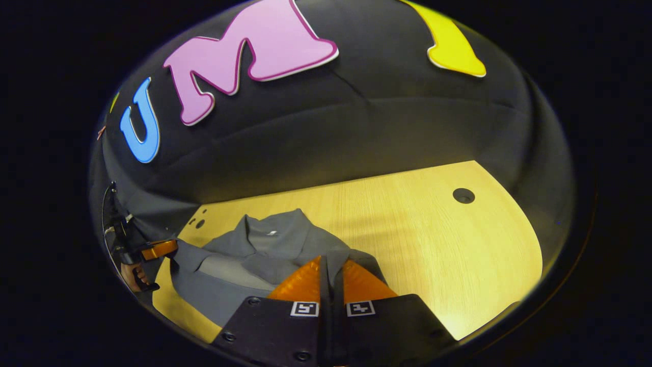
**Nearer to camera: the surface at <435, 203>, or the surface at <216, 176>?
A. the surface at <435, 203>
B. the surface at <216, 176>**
A.

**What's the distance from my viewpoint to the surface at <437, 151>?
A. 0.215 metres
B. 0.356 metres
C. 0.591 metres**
B.

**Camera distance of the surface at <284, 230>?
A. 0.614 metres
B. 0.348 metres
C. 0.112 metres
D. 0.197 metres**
B.

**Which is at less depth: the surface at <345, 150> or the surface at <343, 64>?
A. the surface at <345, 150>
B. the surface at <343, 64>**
B.

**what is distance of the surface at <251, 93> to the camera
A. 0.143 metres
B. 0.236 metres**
B.

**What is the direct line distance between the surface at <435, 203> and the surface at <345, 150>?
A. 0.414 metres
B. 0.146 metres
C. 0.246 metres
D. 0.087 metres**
C.

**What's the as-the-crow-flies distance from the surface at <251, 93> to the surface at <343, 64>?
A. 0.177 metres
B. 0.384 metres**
A.

